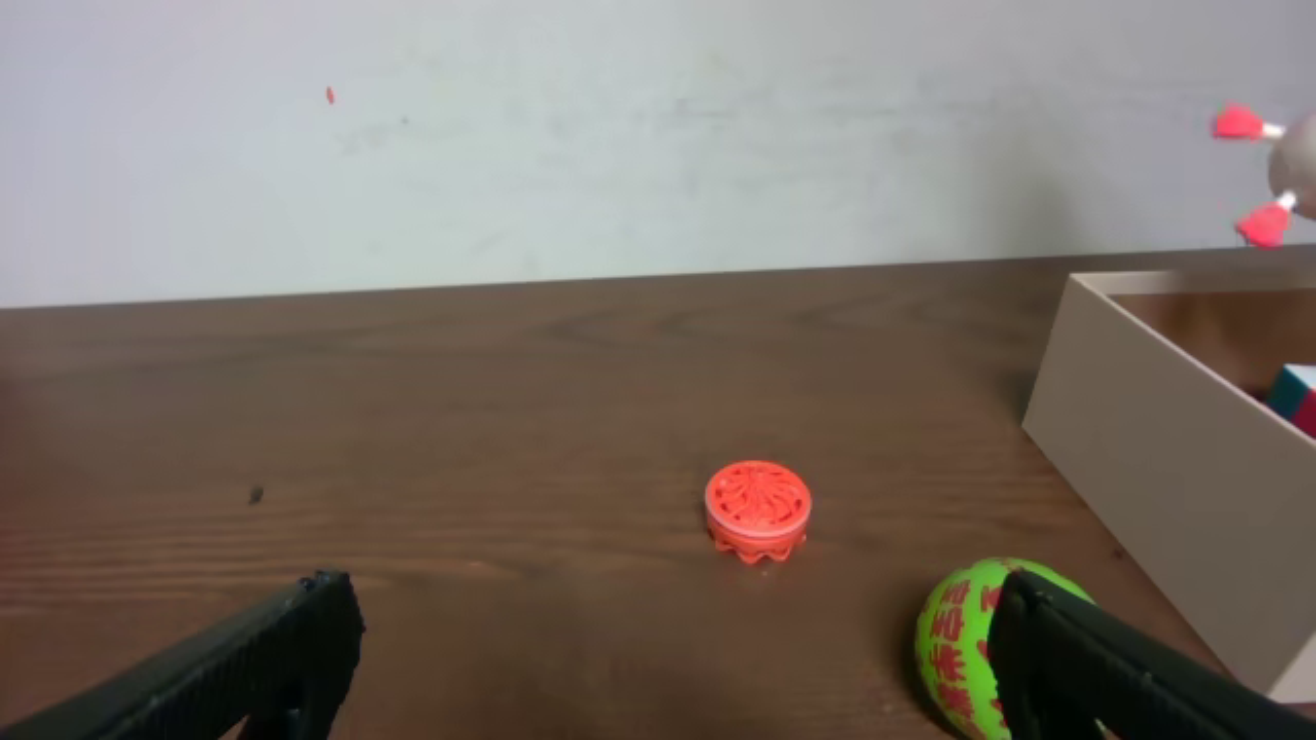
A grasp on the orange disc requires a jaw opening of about 0.051 m.
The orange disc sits 0.327 m from the camera.
